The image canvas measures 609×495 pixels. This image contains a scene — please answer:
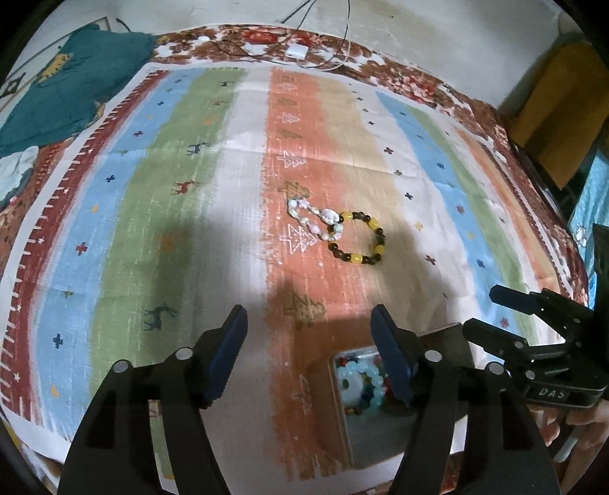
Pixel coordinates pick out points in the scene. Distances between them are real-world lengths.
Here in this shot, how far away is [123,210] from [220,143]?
0.569 feet

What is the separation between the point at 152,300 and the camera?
184 millimetres

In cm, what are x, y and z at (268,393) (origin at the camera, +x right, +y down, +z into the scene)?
(-3.5, 12.4, 17.6)

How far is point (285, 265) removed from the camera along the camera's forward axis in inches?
9.56

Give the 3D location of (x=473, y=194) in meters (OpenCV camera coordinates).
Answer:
(0.390, -0.135, 0.441)

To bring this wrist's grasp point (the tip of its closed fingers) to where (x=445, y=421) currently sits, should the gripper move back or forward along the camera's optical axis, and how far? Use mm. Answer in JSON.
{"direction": "back", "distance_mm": 87}

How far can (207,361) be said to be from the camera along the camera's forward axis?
0.071 metres

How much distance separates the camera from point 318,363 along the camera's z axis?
203 millimetres

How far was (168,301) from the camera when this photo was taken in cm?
18.9

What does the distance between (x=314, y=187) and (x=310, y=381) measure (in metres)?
0.236

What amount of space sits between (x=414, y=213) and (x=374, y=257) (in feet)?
0.418

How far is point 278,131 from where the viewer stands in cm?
35.6

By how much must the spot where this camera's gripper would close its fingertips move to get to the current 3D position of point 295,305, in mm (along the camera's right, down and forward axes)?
(-12, 18, 95)

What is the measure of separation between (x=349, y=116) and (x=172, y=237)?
0.432 m

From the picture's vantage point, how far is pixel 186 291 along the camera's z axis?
0.200 m

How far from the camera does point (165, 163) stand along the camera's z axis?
0.269 m

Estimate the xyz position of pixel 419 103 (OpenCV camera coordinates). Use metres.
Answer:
(0.406, -0.541, 0.659)

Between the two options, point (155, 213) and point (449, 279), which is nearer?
point (155, 213)

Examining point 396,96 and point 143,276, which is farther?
point 396,96

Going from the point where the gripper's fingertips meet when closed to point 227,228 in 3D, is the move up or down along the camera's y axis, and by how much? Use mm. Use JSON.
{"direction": "up", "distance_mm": 60}

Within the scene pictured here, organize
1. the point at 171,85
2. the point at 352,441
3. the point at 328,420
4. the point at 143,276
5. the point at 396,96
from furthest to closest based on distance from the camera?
the point at 396,96
the point at 171,85
the point at 143,276
the point at 352,441
the point at 328,420

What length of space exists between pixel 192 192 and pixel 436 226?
362mm

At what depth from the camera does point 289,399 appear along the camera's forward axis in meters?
0.179

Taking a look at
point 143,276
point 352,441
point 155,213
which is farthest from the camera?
point 155,213

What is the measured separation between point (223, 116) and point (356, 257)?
1.089 ft

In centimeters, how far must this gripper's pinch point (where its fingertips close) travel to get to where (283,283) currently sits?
10.5
